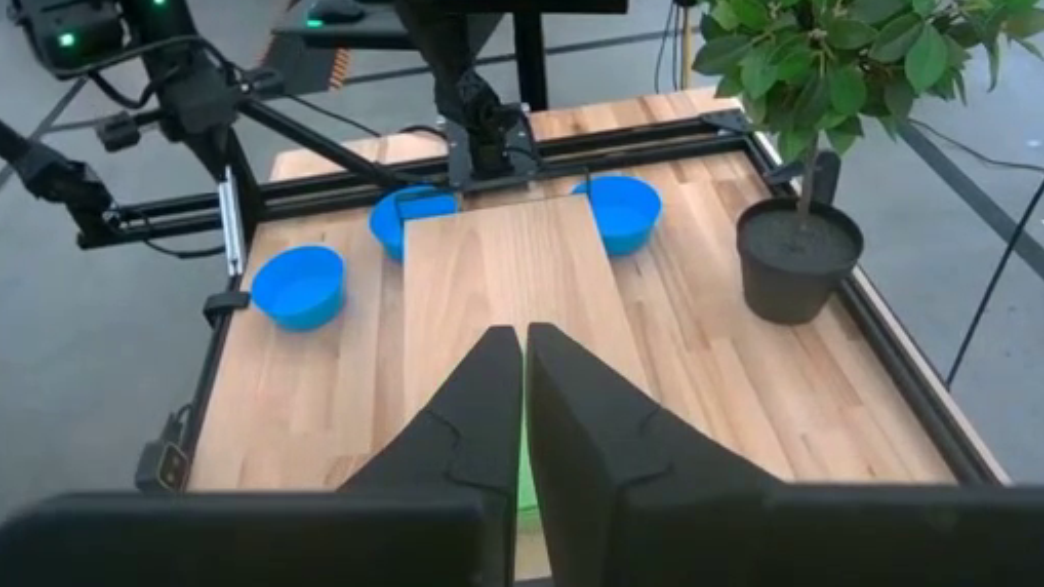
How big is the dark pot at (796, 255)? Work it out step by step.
Real span ≈ 10.8 cm
Opposite edges: (799, 220), (799, 323)
Span in pixels = 323 - 220 = 103 px
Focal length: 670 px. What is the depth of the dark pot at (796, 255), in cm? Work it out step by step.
Depth = focal length · real span / span in pixels = 670 · 10.8 / 103 = 70.3 cm
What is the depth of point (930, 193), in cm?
199.8
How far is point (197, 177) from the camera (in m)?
2.62
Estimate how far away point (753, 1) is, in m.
0.48
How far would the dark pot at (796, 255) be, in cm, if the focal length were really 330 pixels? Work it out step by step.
Depth = focal length · real span / span in pixels = 330 · 10.8 / 103 = 34.6 cm
